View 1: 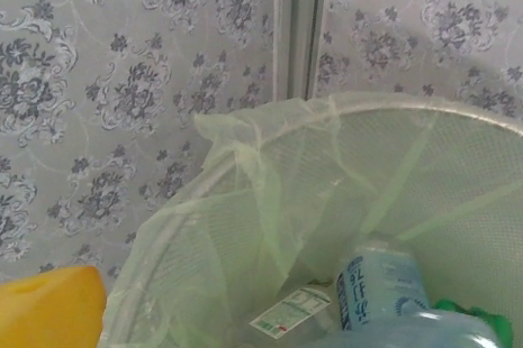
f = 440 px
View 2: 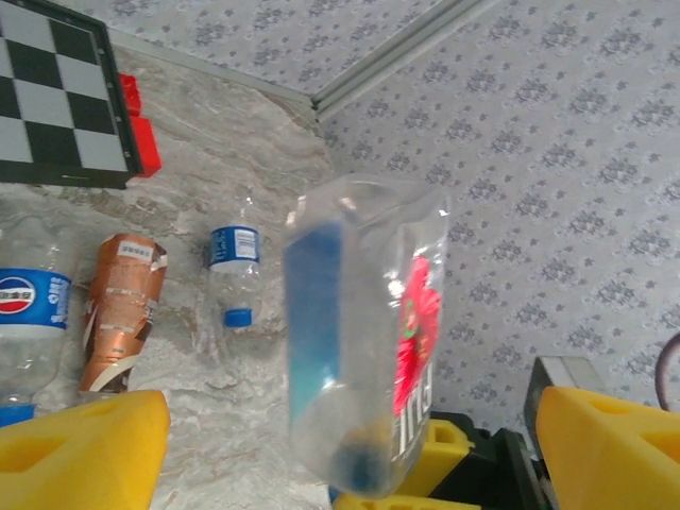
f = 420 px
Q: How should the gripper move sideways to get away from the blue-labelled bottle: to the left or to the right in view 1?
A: Left
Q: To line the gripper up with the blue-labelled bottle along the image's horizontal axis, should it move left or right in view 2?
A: Left
